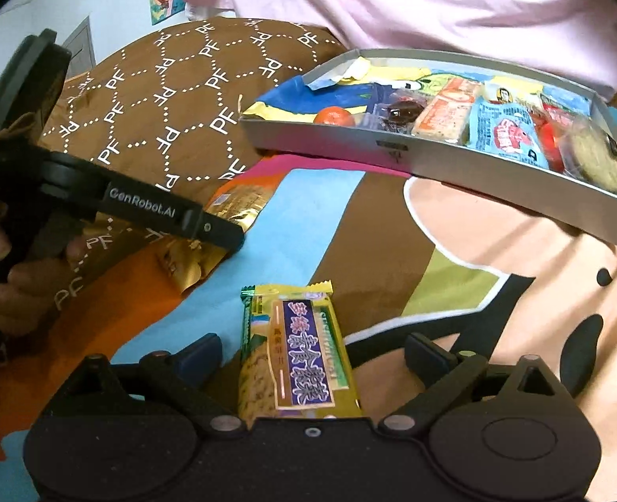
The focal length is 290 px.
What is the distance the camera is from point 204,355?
110 mm

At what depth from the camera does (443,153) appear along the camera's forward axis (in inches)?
6.54

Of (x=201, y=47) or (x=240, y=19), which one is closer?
(x=201, y=47)

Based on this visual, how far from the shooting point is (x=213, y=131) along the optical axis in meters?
0.31

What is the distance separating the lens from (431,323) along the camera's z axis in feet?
0.49

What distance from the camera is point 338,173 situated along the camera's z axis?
0.710 feet

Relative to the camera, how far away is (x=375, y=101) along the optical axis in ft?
0.86

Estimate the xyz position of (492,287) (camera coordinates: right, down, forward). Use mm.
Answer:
(110, 21, 151)

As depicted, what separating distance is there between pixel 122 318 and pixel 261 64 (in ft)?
1.11

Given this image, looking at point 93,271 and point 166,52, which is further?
point 166,52

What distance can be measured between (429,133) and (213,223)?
0.507ft

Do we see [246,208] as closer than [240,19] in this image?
Yes

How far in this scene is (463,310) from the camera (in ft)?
0.49

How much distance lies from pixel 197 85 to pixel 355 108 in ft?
0.67

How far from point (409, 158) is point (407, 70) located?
0.25 metres

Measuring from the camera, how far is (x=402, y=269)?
0.578ft

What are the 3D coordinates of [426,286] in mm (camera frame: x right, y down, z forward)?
(71, 21, 167)

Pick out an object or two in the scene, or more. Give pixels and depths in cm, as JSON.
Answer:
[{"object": "grey tray", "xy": [349, 140], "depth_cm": 20.9}, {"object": "yellow-green snack bar", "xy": [297, 354], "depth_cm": 13.0}, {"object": "gold packet", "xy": [237, 204], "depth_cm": 23.1}]
